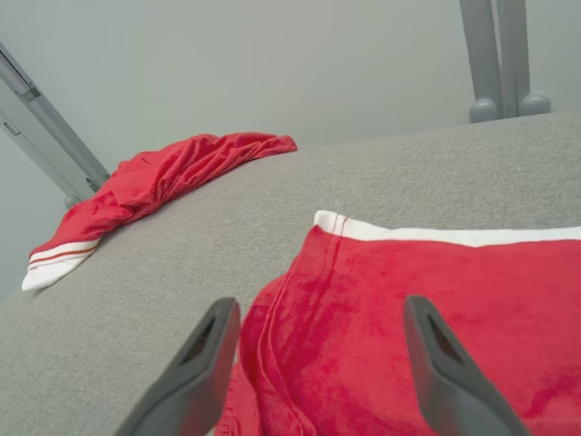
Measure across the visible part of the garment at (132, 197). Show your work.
Actual size ≈ 30.7 cm
Edges: (30, 254), (251, 132)
Apparent size = √((251 − 30)² + (254 − 132)²) = 252 px
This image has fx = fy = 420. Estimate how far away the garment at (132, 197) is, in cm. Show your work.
Depth = focal length × actual size / apparent size = 420 × 30.7 / 252 = 51.2 cm
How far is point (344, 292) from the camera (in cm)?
19.1
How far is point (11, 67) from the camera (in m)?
0.959
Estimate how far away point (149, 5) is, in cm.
71.7
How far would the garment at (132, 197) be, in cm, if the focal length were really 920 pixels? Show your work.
Depth = focal length × actual size / apparent size = 920 × 30.7 / 252 = 112.1 cm
